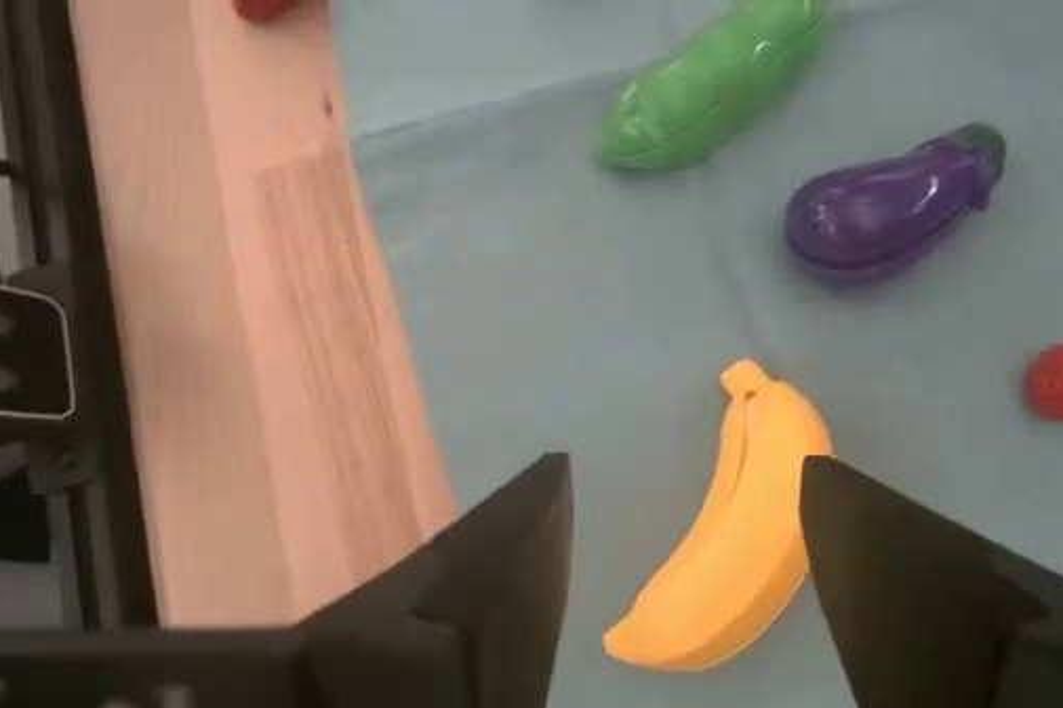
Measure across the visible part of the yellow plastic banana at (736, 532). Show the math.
Actual size ≈ 8.4 cm
Edge pixels: (675, 671), (799, 394)
Apparent size = √((799 − 675)² + (671 − 394)²) = 303 px
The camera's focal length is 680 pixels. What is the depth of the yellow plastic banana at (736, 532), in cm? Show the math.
Distance = focal length × actual size / apparent size = 680 × 8.4 / 303 = 18.9 cm
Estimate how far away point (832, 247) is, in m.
0.196
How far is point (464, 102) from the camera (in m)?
0.237
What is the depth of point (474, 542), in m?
0.073
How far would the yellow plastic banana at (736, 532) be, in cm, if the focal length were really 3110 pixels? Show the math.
Distance = focal length × actual size / apparent size = 3110 × 8.4 / 303 = 86.2 cm
